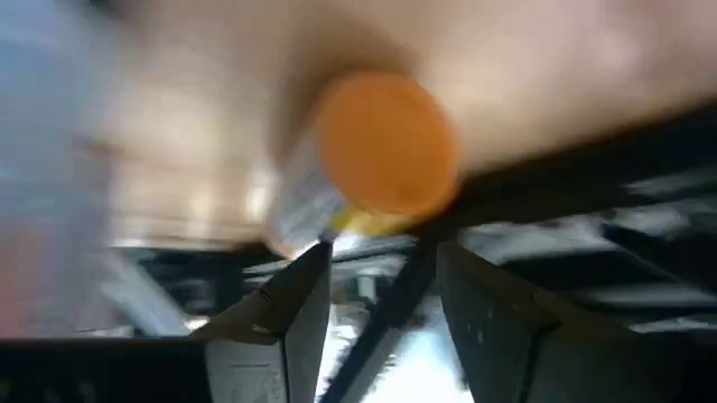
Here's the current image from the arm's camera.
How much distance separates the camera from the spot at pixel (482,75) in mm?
About 86 millimeters.

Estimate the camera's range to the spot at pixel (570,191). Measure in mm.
About 132 millimeters.

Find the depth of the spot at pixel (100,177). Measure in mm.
About 111 millimeters.

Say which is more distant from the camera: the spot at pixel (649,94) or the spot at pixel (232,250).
The spot at pixel (232,250).

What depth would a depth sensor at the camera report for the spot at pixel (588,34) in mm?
About 75 millimeters.

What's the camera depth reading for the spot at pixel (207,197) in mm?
About 159 millimeters.

